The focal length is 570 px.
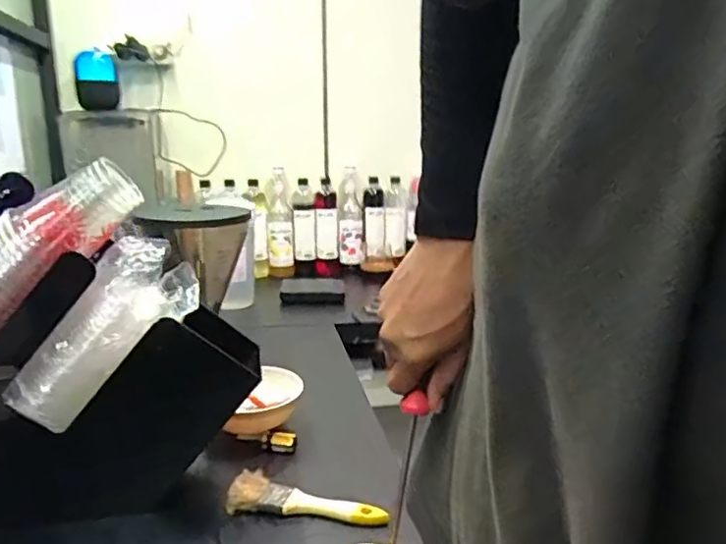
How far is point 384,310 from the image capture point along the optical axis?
0.458 metres

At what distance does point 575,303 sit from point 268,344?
1063mm

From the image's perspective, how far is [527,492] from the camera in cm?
28.9

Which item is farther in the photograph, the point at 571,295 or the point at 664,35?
the point at 571,295

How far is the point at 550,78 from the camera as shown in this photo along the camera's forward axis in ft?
0.706

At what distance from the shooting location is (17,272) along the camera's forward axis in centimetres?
54.2

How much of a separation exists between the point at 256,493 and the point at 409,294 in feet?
1.083

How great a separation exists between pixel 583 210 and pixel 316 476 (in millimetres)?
588

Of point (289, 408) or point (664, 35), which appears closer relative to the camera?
point (664, 35)

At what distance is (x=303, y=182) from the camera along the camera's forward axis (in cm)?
171.9

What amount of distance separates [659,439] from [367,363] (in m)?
1.324

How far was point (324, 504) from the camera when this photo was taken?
0.614 meters

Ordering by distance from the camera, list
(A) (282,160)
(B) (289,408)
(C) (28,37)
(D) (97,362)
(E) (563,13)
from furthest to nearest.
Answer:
(A) (282,160), (C) (28,37), (B) (289,408), (D) (97,362), (E) (563,13)

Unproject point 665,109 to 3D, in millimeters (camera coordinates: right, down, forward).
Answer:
(93, -50, 176)

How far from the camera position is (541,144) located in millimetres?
217

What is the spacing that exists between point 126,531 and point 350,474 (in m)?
0.258

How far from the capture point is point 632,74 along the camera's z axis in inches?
7.18

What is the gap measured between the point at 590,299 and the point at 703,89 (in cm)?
7.7

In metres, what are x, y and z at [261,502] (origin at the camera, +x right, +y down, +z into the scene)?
(-0.110, 0.251, 0.621)

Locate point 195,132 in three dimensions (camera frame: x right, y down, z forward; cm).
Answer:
(-42.7, -35.8, 146.1)

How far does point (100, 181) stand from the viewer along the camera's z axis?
0.561 m

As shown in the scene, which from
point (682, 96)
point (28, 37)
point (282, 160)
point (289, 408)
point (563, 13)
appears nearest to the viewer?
point (682, 96)
